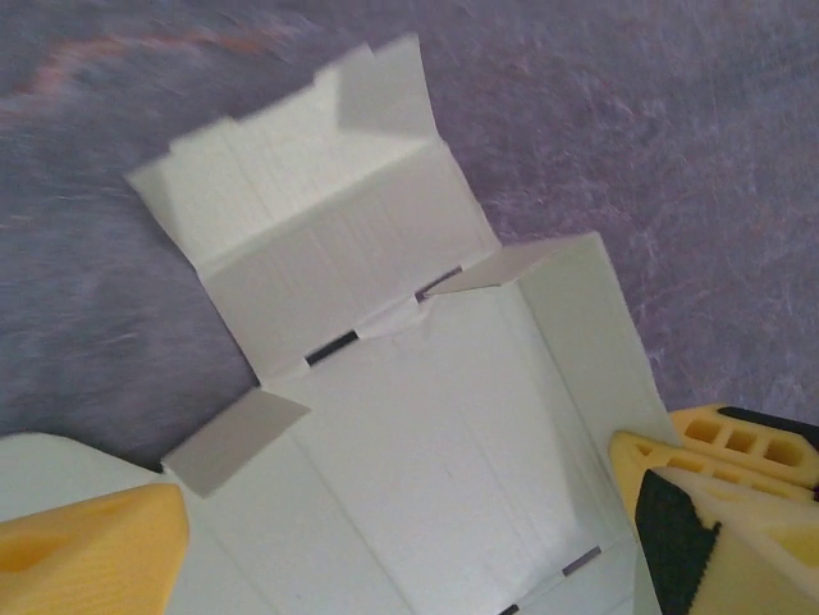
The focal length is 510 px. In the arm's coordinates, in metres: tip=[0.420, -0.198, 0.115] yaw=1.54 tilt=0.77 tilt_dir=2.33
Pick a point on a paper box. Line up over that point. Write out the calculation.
Paper box: pixel (413, 461)
Where the gripper would land: (285, 441)
Error right in the picture ≈ 0.060 m
Error up in the picture ≈ -0.018 m
Picture right, in the arm's axes = (cos(yaw), sin(yaw)) = (cos(1.54), sin(1.54)) = (0.031, 1.000)
Picture up, in the arm's axes = (-sin(yaw), cos(yaw)) = (-1.000, 0.031)
Move = error right * picture right + error up * picture up = 0.060 * (0.031, 1.000) + (-0.018) * (-1.000, 0.031) = (0.020, 0.059) m
Goal = tip + move = (0.420, -0.198) + (0.020, 0.059) = (0.440, -0.139) m
Length of the move = sqrt(0.020^2 + 0.059^2) = 0.062 m
Lined up to begin with (within 0.02 m)? 0.062 >= 0.02, so no
